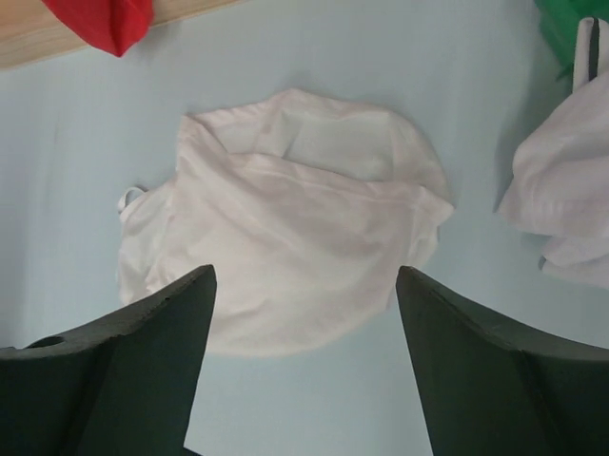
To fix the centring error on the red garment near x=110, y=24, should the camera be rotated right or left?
left
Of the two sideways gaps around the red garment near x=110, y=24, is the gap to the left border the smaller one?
yes
